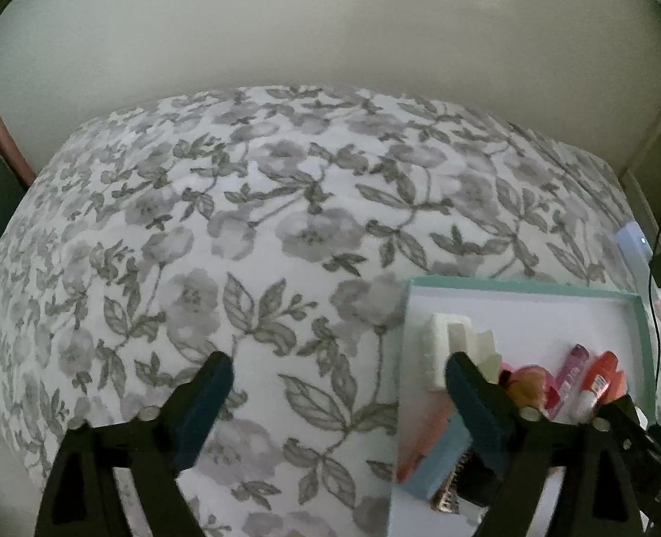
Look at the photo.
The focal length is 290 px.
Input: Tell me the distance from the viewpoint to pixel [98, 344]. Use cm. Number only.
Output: 20.3
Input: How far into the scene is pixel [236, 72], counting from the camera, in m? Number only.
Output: 0.405
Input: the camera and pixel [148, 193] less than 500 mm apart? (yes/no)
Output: yes
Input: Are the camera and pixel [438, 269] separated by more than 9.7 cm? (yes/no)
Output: yes
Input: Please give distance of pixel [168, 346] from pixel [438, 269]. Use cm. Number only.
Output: 23.3
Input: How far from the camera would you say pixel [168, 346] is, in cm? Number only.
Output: 20.4
